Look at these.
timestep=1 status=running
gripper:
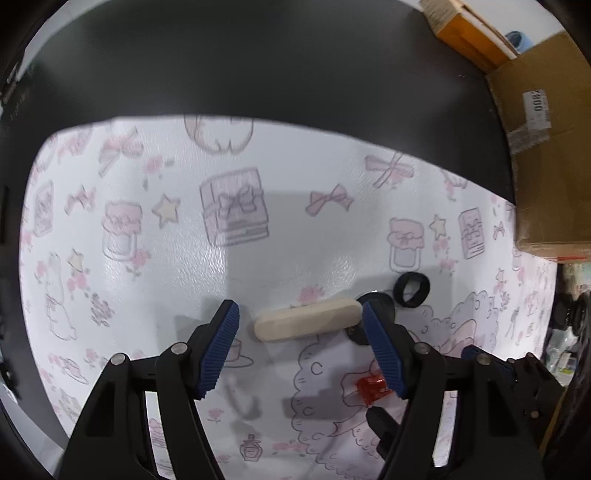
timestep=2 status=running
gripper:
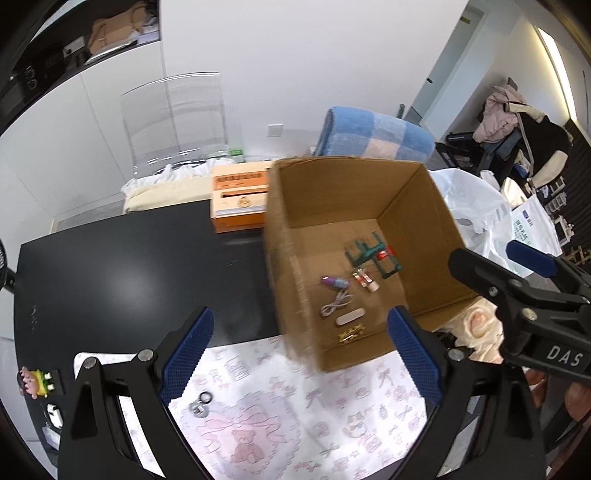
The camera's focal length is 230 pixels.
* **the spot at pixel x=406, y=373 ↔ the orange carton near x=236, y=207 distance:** 48.3cm
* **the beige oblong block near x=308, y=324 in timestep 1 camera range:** 11.4cm
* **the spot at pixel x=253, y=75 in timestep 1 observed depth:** 12.0cm
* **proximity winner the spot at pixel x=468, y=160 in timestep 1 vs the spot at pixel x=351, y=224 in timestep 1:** the spot at pixel x=351, y=224 in timestep 1
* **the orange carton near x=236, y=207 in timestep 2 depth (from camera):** 40.5cm
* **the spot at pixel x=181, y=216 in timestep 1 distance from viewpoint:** 11.1cm
